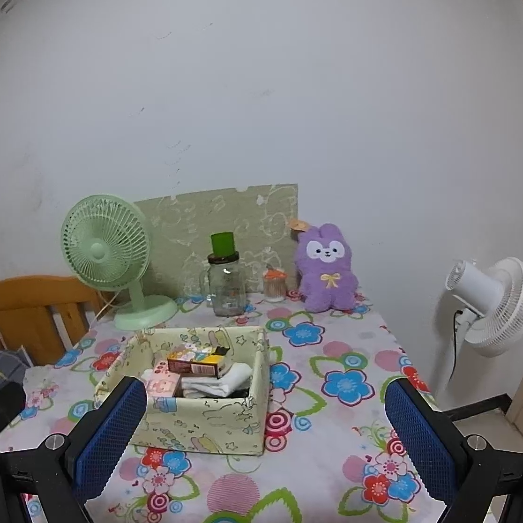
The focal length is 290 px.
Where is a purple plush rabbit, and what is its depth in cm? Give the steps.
Position in the image: (326, 269)
Edge pixels: (295, 268), (351, 264)
Size in pixels = sqrt((351 - 295)^2 + (268 - 264)^2) = 56 px
True size ≈ 13.1 cm
Distance from the camera = focal length * true size / size in pixels = 290 * 13.1 / 56 = 67.8 cm
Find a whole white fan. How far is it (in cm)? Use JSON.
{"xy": [495, 304], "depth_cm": 56.7}
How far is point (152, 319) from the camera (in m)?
0.64
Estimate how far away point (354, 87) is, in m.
0.56
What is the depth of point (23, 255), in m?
0.72
